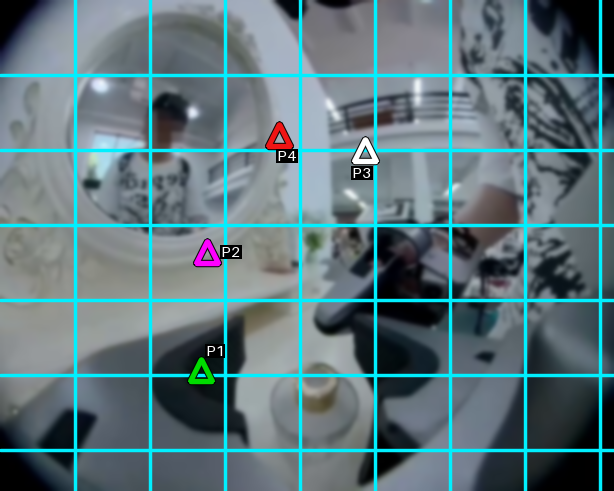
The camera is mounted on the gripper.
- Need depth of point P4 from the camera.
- 390 millimetres
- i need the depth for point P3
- 2387 millimetres
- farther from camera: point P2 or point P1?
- point P2
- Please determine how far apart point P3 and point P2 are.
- 3006 millimetres
